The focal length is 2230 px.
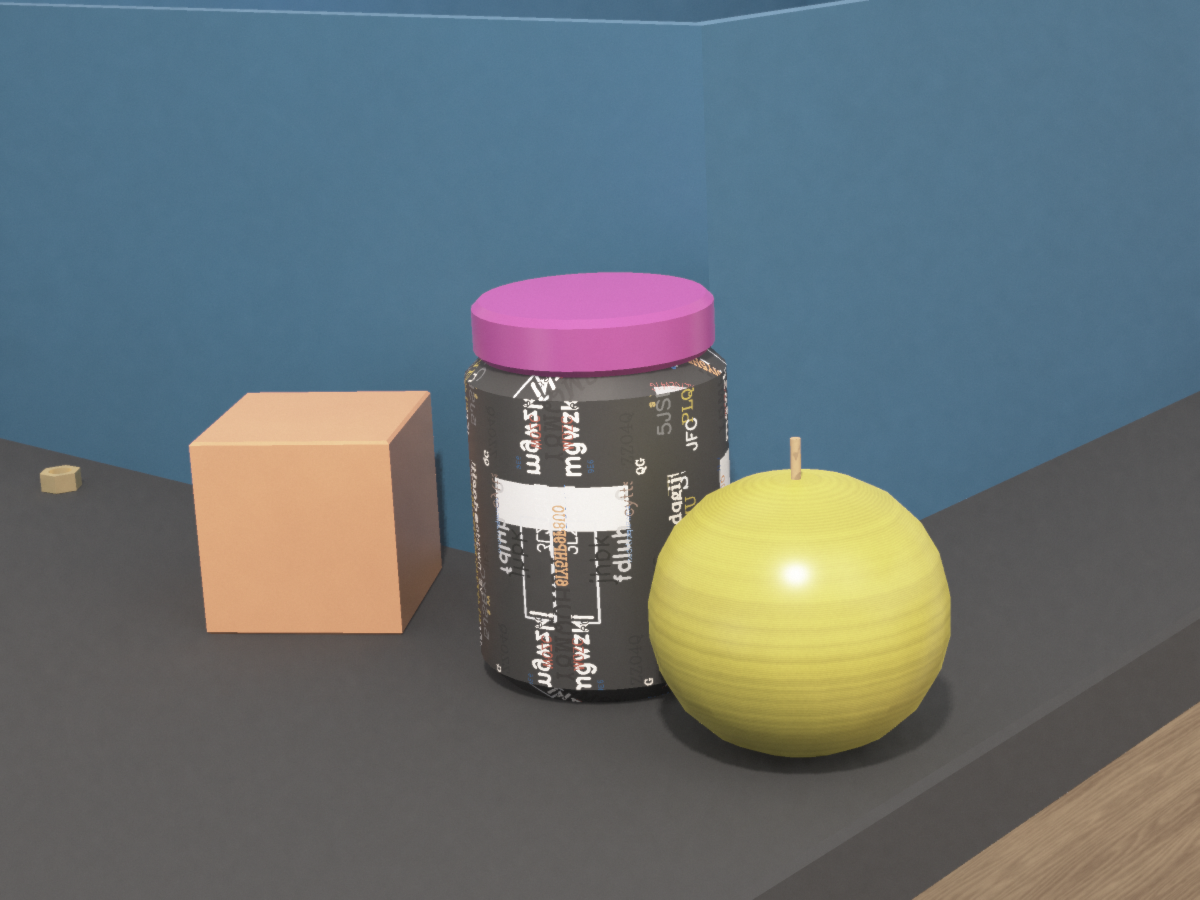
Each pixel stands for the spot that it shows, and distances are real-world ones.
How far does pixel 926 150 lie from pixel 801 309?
7.8cm

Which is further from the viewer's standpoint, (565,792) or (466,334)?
(466,334)

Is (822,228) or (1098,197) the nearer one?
(822,228)

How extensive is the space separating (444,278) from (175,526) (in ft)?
0.459

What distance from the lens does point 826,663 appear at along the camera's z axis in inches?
20.28

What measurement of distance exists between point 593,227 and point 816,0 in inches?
26.95

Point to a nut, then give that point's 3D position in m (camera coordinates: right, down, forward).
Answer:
[60, 479], at (-0.194, 0.011, 0.802)

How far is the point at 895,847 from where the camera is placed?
526mm

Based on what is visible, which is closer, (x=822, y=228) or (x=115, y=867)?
(x=115, y=867)

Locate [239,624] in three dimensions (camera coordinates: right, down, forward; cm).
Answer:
(-10.6, 5.1, 65.1)

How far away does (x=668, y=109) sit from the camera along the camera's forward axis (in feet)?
2.039

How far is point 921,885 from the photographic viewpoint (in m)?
0.538

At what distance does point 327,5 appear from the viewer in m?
1.021

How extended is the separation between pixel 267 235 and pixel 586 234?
14.4cm

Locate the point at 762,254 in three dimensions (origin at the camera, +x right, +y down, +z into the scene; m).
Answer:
(0.047, -0.057, 0.643)

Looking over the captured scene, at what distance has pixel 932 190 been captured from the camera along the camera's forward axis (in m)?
0.707

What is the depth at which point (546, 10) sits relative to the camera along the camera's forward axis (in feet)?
3.714

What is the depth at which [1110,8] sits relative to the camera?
0.776 metres
